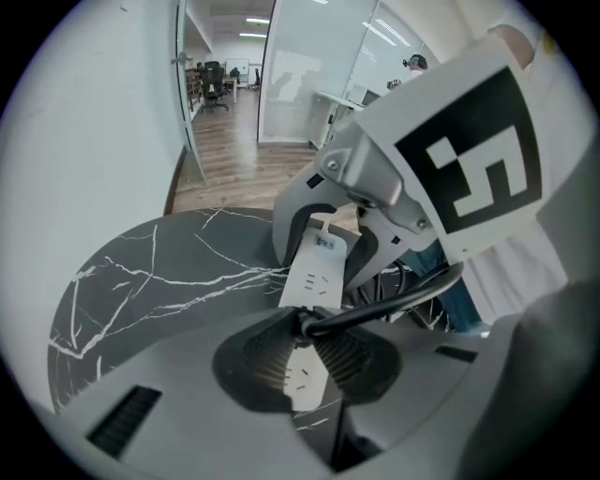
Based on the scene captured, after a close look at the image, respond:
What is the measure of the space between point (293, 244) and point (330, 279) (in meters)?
0.05

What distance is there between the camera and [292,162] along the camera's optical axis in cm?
152.4

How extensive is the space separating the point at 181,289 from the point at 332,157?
0.609ft

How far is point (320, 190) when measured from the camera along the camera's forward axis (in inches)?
4.24

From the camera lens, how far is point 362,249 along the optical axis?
13.6cm

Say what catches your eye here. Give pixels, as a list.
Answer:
- black cable [395, 298]
- plug [307, 324]

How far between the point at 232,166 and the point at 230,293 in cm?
156.1

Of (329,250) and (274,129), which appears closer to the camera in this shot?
(329,250)

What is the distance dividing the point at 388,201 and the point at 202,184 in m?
1.49

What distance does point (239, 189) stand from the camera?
1.15 meters

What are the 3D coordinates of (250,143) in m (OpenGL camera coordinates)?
(-0.647, 1.266, -1.578)

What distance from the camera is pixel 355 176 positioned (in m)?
0.07

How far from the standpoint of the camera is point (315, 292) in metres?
0.12

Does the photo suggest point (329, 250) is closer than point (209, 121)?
Yes

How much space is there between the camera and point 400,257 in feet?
0.67

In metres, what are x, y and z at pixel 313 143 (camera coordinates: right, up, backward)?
(0.188, 1.385, -1.783)

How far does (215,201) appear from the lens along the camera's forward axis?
3.395ft

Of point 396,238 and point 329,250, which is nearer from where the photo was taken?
point 396,238
